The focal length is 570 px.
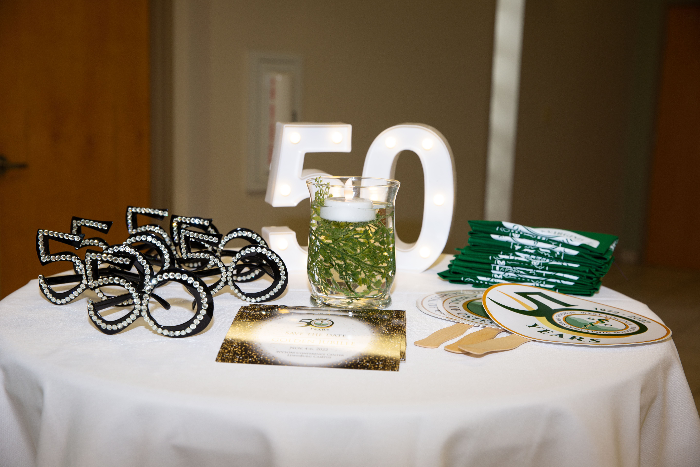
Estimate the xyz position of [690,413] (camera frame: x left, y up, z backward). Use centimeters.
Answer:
(-51, -27, -86)

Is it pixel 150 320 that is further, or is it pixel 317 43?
pixel 317 43

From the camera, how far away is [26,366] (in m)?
0.71

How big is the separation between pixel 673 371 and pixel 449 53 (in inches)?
113

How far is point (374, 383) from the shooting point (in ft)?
2.23

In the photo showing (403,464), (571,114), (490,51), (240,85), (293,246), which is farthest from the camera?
(571,114)

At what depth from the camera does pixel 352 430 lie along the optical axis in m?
0.61

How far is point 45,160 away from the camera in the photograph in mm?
2469

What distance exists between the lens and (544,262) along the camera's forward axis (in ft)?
3.62

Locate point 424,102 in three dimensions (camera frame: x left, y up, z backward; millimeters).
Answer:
(-439, 771, -3355)

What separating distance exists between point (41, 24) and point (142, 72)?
44cm

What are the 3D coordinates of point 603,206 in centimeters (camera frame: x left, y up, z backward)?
(-230, 24, -518)

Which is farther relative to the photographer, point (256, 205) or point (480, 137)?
point (480, 137)

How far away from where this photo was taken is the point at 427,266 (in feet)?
4.10

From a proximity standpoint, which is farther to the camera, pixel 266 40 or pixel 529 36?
pixel 529 36

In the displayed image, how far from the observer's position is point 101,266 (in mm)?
1109

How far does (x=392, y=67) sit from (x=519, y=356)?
8.61 ft

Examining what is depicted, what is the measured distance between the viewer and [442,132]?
354 centimetres

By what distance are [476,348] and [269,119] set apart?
2.15 m

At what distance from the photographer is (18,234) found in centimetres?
245

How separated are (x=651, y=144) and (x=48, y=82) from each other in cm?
485

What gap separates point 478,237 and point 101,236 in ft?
6.94

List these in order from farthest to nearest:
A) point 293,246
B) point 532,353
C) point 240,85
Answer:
point 240,85, point 293,246, point 532,353
